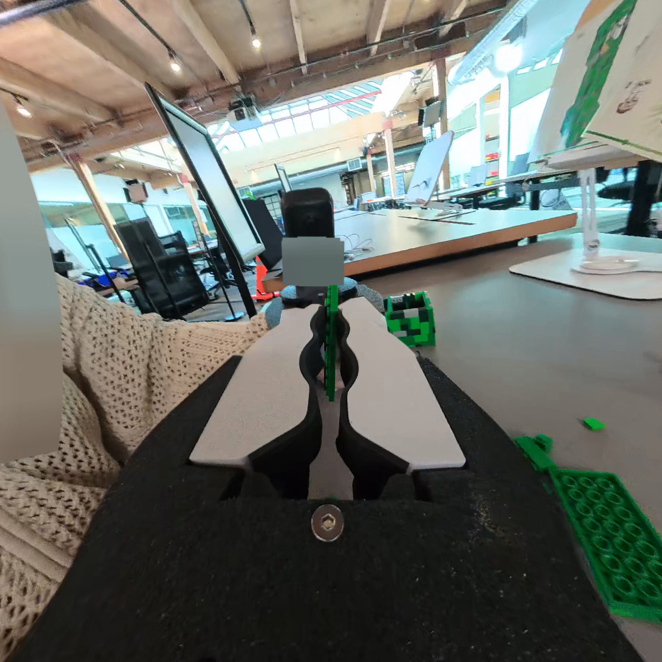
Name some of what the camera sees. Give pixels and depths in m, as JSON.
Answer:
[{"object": "small green lego cube", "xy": [410, 322], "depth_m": 0.331}, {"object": "white stand", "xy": [591, 265], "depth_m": 0.424}, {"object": "large green plate", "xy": [616, 537], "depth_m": 0.133}, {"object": "green lego plate", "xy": [331, 351], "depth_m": 0.137}]

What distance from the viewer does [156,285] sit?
2.23 meters

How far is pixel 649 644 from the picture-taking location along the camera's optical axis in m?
0.11

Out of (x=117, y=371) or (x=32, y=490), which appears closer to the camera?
(x=32, y=490)

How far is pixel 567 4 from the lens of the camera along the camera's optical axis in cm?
377.1

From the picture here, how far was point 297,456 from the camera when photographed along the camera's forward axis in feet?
0.23

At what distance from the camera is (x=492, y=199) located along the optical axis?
364.6 centimetres

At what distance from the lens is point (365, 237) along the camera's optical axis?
96.6 cm

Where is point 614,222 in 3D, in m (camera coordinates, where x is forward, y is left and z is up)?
(2.761, -2.816, 1.081)

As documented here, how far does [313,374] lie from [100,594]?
7.2cm

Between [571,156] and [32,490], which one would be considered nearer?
[32,490]

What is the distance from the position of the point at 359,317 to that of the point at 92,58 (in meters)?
5.64

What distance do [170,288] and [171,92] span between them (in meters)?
4.43

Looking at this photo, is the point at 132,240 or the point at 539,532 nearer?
the point at 539,532

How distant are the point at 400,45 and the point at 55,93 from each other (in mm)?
5342

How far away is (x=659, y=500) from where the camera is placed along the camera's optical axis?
148mm

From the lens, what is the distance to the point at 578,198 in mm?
3220

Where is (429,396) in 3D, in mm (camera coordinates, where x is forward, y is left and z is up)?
(80, -28, -19)
